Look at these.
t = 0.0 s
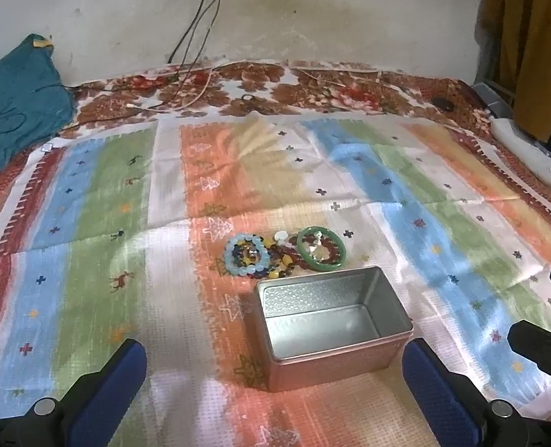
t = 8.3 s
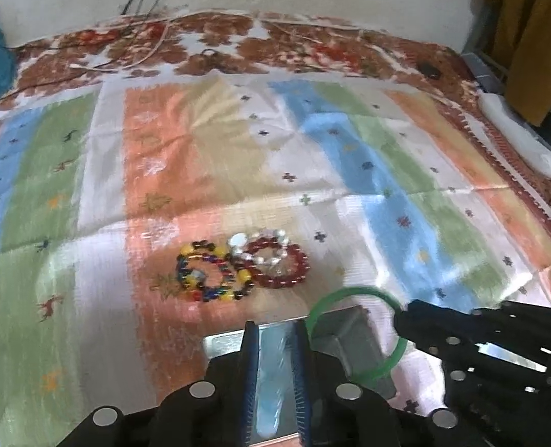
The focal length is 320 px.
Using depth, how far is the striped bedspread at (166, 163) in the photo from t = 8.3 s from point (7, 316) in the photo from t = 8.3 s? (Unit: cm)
around 30.0 cm

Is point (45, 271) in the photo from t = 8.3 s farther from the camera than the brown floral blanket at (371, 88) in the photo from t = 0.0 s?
no

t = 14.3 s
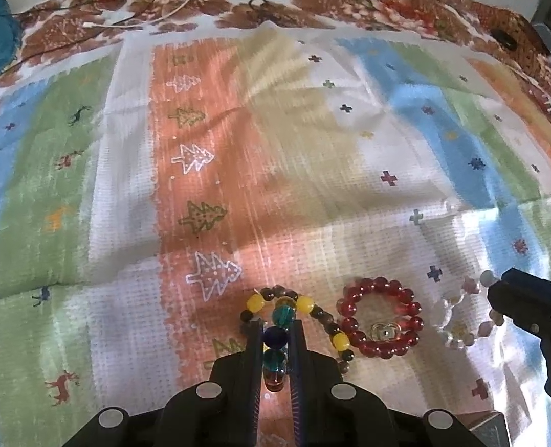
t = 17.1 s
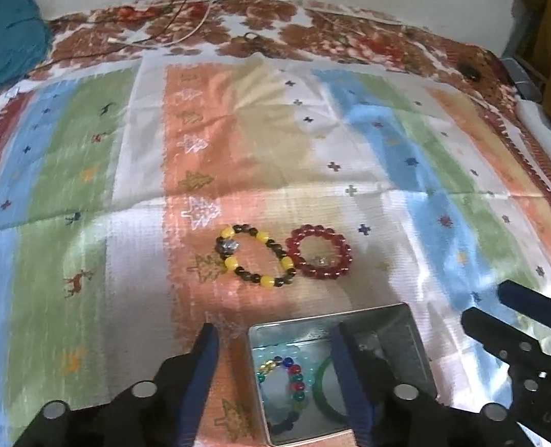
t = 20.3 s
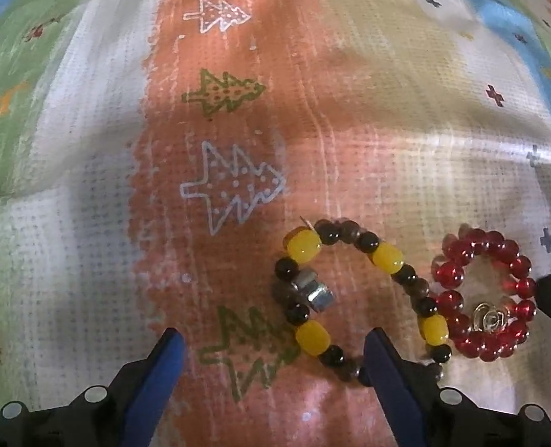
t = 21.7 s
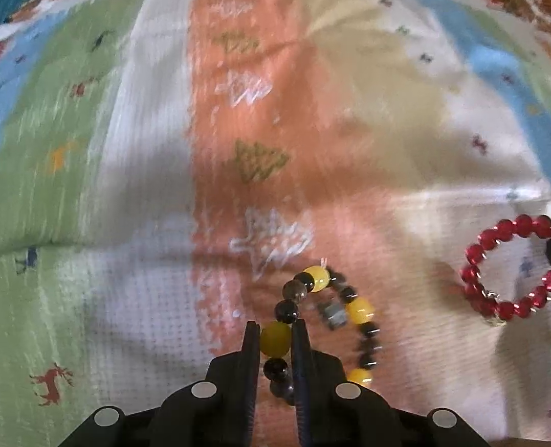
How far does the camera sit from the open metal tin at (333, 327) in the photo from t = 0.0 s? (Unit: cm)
around 33.9 cm

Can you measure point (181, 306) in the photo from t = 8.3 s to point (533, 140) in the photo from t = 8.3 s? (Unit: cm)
around 112.7 cm

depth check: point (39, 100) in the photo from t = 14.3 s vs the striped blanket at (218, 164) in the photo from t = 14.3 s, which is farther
point (39, 100) in the photo from t = 14.3 s

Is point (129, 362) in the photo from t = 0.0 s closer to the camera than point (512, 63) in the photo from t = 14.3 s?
yes

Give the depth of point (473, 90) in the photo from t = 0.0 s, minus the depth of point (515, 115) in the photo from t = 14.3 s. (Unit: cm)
63.2 cm

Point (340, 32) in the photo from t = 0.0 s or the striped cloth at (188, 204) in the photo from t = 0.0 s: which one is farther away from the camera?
point (340, 32) in the photo from t = 0.0 s

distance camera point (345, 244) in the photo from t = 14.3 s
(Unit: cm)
around 26.3 cm

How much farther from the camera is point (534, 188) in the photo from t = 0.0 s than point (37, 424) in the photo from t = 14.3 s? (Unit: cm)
57.6 cm

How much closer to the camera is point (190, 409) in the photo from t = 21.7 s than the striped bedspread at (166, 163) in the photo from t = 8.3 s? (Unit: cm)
37.0 cm

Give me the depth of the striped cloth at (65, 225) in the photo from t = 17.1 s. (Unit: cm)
around 29.5 cm

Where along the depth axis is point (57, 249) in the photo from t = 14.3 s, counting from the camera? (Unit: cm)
around 23.4 cm

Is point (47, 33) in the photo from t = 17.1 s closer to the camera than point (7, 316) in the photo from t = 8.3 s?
no

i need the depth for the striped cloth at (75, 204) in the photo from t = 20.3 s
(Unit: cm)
around 11.4 cm

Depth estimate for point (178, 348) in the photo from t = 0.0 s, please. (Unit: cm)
around 29.7 cm

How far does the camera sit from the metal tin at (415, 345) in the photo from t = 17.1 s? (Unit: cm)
around 23.0 cm

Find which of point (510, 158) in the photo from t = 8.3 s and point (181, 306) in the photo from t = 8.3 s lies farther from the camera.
point (510, 158) in the photo from t = 8.3 s

